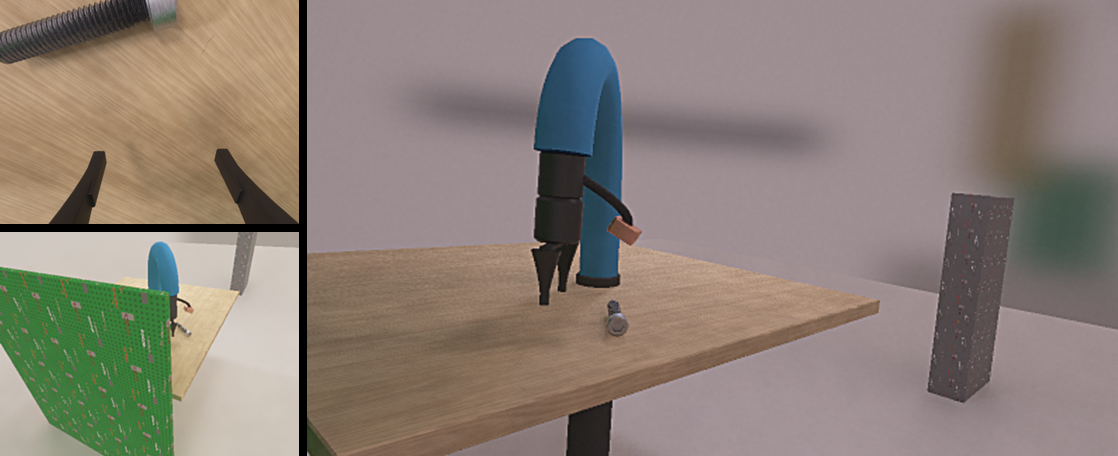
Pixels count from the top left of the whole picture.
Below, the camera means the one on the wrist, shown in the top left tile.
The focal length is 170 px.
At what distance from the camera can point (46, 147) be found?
0.18 meters

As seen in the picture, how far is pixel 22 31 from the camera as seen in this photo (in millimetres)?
105

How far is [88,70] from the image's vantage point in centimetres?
14.0

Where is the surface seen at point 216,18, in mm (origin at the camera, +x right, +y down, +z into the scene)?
(48, -67, 124)

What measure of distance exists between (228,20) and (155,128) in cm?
10.7

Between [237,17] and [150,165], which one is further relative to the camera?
[150,165]

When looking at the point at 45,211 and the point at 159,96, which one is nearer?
the point at 159,96

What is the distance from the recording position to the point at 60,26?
4.08 inches

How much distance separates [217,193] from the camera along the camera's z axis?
22.1 centimetres

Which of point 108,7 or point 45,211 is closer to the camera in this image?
point 108,7

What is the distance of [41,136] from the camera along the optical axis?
171mm

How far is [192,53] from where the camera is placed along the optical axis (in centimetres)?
13.5

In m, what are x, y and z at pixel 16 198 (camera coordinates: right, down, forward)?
(-0.167, 0.108, 0.216)

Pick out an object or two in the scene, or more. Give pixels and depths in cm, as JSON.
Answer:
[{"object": "bolt", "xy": [84, 26], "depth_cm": 10.3}]

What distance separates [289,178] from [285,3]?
0.641 feet

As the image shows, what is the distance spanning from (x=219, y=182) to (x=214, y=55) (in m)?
0.15

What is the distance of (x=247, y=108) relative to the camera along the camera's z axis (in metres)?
0.16

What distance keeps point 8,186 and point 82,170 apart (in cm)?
9.4
